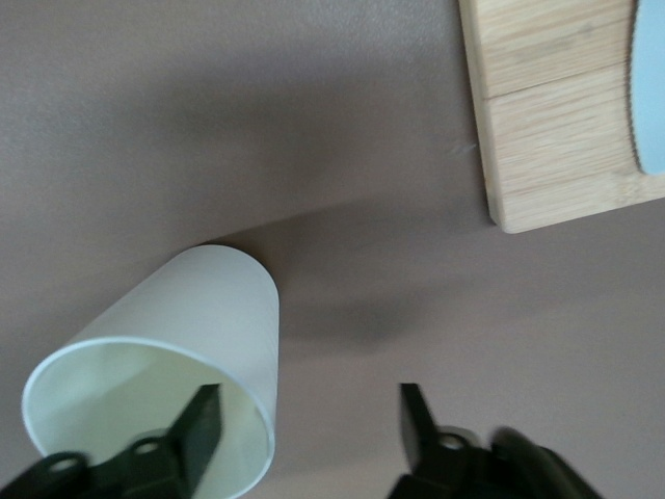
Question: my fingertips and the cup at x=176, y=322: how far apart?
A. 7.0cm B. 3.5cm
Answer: A. 7.0cm

